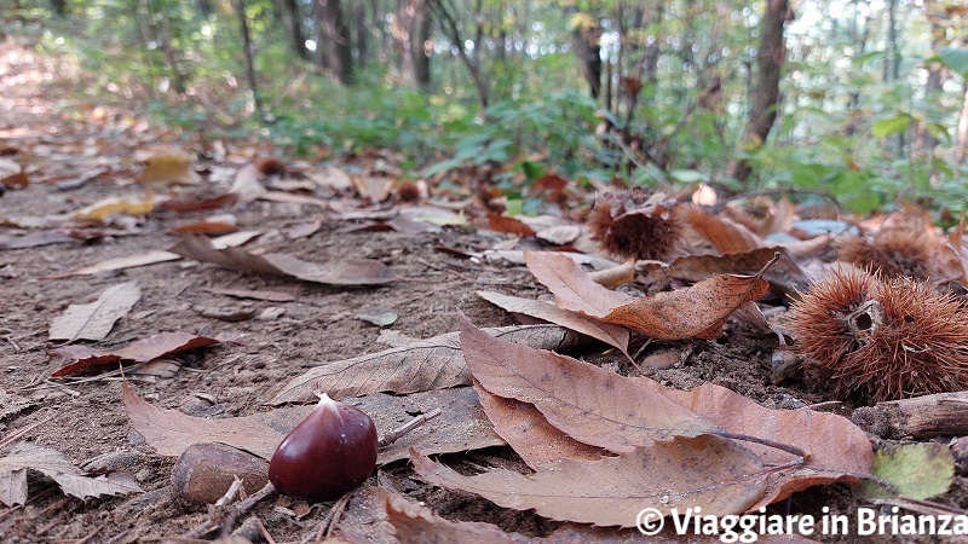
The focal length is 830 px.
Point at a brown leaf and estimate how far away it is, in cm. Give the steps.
Pixel: (281, 420)
Opposite edges: (132, 423), (488, 423)
Size in pixels = 488 − 132 = 356 px
Physical size ≈ 11.5 cm
Depth = focal length × physical size / size in pixels = 830 × 11.5 / 356 = 26.8 cm
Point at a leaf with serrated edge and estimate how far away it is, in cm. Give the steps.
Pixel: (621, 481)
Opposite edges: (420, 476), (764, 476)
Size in pixels = 764 − 420 = 344 px
Physical size ≈ 9.2 cm
Depth = focal length × physical size / size in pixels = 830 × 9.2 / 344 = 22.2 cm
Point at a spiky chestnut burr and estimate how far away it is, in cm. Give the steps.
Pixel: (637, 225)
Opposite edges: (588, 216), (683, 232)
Size in pixels = √((683 − 588)² + (232 − 216)²) = 96 px
Physical size ≈ 4.6 cm
Depth = focal length × physical size / size in pixels = 830 × 4.6 / 96 = 39.8 cm
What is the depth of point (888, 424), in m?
0.245
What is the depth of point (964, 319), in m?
0.264
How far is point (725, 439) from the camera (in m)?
0.229
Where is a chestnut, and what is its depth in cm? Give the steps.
Pixel: (326, 452)
Opposite edges: (277, 488), (372, 420)
Size in pixels = √((372 − 277)² + (488 − 420)²) = 117 px
Physical size ≈ 3.3 cm
Depth = focal length × physical size / size in pixels = 830 × 3.3 / 117 = 23.4 cm
